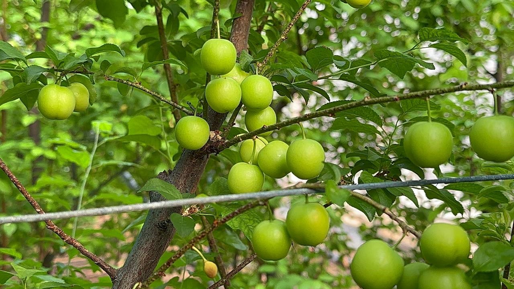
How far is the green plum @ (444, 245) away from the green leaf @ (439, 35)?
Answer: 22.1 cm
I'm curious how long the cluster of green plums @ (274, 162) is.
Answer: 8.4 cm
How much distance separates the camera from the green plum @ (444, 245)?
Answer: 43.1 cm
